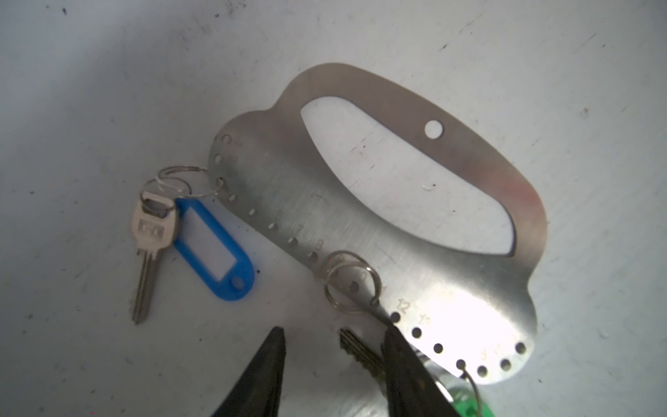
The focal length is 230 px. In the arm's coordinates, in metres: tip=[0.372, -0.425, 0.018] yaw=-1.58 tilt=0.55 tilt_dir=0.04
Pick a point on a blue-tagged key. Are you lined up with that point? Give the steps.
Blue-tagged key: pixel (205, 244)
Spot straight below the gripper: (332, 332)
Error right in the image: about -0.056 m
Error up in the image: about 0.034 m
Image right, in the arm's axes = (cos(yaw), sin(yaw)) = (cos(-1.58), sin(-1.58)) = (-0.009, -1.000)
Image up, in the arm's axes = (-sin(yaw), cos(yaw)) = (1.000, -0.009)
Move = error right * image right + error up * image up = -0.056 * (-0.009, -1.000) + 0.034 * (1.000, -0.009) = (0.035, 0.056) m
Target = tip + move = (0.372, -0.425) + (0.035, 0.056) = (0.407, -0.369) m
Distance to move = sqrt(0.035^2 + 0.056^2) = 0.066 m
Lined up (within 0.02 m)? 0.066 >= 0.02, so no
